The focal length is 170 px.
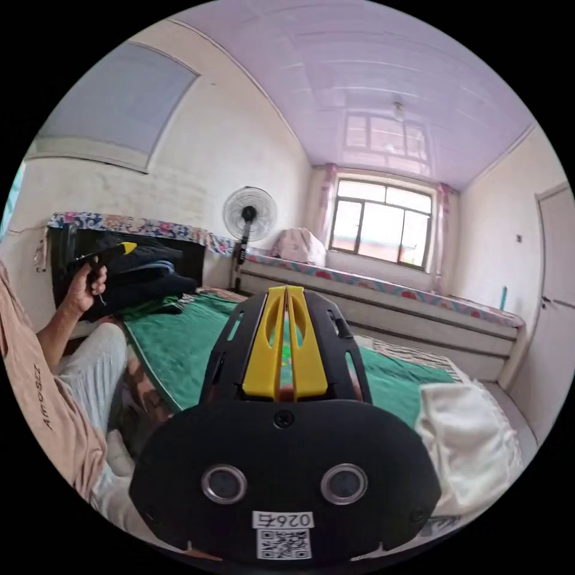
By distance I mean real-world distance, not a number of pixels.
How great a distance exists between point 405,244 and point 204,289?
3.867 m

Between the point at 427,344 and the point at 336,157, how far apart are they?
403.9cm

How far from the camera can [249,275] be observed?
1.991m

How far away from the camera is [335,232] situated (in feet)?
12.188

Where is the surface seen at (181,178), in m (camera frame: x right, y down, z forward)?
(-1.003, -1.050, 1.166)

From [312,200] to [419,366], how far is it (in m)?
3.919

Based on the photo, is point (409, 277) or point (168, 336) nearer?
point (168, 336)

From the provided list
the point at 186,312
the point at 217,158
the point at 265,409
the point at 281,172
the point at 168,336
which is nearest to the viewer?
the point at 265,409

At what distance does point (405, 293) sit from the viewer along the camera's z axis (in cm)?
139.0

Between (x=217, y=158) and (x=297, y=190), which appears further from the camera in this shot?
(x=297, y=190)

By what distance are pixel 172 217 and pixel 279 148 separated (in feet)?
7.435

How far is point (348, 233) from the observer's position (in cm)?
359.5

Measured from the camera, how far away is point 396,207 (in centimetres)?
309.9

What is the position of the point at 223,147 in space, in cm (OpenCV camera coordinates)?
(-76.0, -164.3, 141.4)

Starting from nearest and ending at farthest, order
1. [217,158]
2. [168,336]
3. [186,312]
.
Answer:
[168,336], [186,312], [217,158]

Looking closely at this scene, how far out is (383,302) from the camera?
1.478m

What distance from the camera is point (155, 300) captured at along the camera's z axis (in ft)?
2.475

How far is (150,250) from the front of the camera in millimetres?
667

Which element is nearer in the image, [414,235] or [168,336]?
[168,336]

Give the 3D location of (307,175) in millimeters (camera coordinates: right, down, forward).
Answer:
(424, -2746, 3458)

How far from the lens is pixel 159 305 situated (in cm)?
78.8

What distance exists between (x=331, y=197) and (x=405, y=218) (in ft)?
5.850

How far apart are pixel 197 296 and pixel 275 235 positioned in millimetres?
2023
